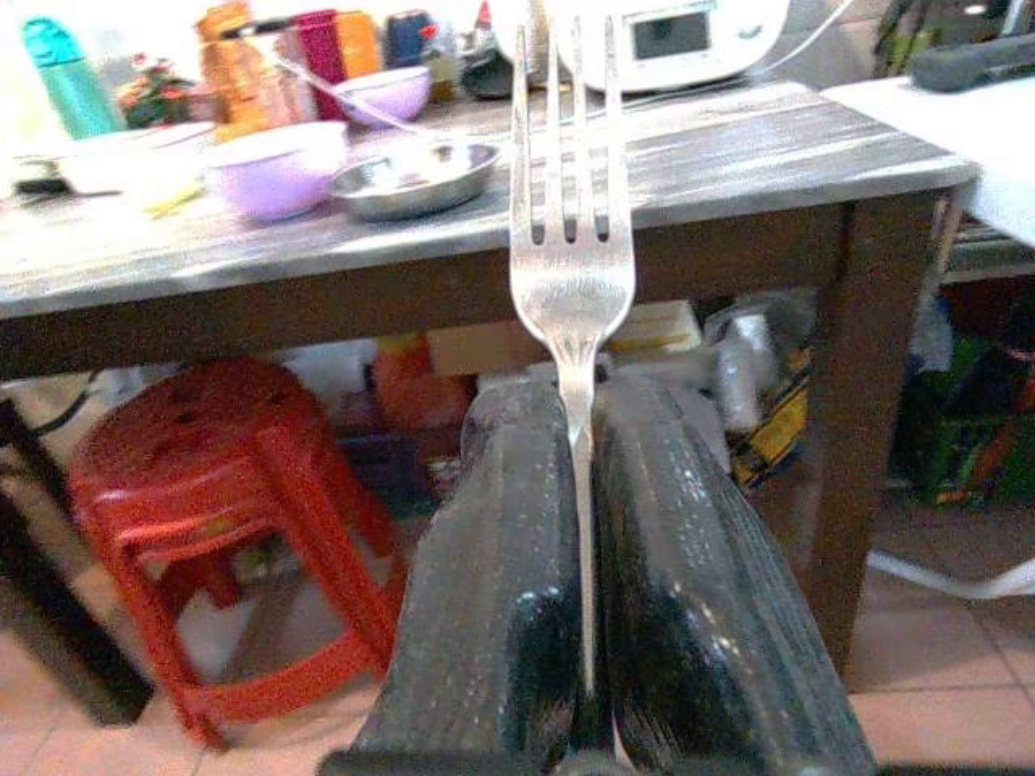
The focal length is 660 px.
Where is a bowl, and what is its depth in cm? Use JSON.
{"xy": [275, 173], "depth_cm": 57.4}
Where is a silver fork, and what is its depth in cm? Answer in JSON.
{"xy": [573, 290], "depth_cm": 11.7}
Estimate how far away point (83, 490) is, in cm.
79.7
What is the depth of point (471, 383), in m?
1.19
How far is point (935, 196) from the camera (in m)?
0.49
